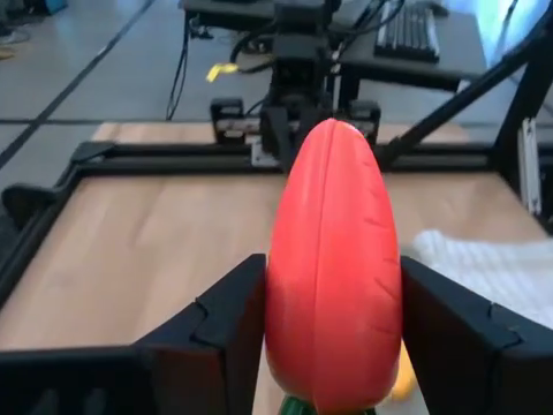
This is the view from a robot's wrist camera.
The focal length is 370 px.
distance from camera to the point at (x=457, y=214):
55.8 centimetres
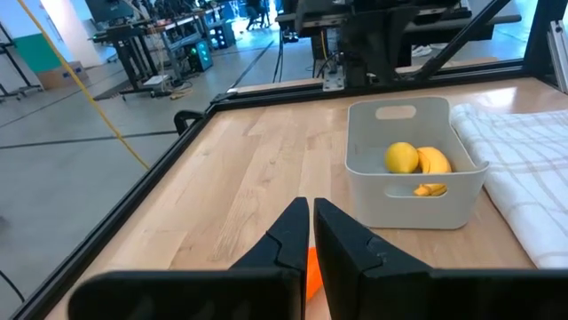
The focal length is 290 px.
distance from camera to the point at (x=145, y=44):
395.9 centimetres
